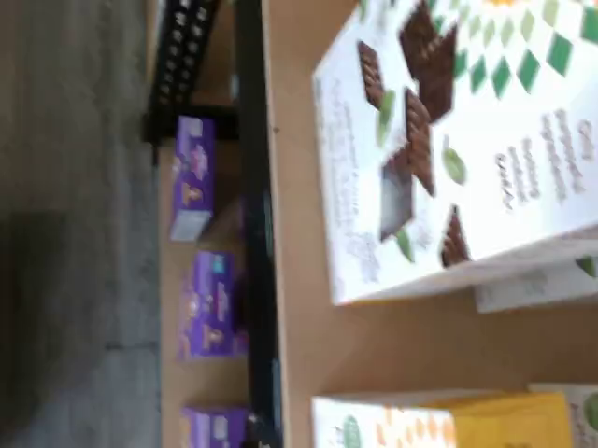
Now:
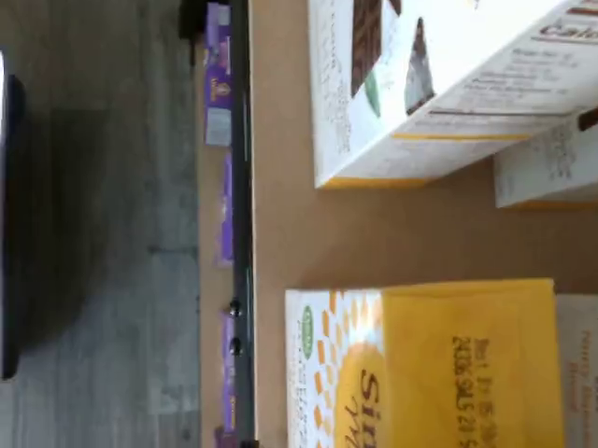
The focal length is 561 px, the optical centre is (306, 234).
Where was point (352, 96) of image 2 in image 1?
[381, 242]
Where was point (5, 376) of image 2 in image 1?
out of view
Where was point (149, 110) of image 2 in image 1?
[110, 209]
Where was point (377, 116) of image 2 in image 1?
[411, 262]
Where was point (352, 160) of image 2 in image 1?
[381, 289]
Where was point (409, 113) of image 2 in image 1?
[445, 266]
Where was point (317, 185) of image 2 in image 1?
[335, 302]
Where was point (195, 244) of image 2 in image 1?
[156, 338]
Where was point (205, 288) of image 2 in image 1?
[166, 385]
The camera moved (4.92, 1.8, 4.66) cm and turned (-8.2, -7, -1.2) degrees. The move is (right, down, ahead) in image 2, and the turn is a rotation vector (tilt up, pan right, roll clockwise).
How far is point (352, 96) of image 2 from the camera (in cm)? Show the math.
Match in image 1: (381, 242)
Lens distortion: small
Without the rotation = (381, 242) rotated by (8.2, 7, 1.2) degrees = (454, 163)
Shift in x = 454 - 352 = 102 px
Pixels from centre = 454 - 306 = 148 px
Depth = (focal length × move right - pixels from centre × move ahead) / shift = (561 × 4.92 - 148 × 4.66) / 102 = (2760.12 - 689.68) / 102 = 2070.44 / 102 = 20.3 cm
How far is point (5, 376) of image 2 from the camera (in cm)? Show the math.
Match in image 1: out of view, so can't triangulate
Estimated depth ≈ 74.5 cm
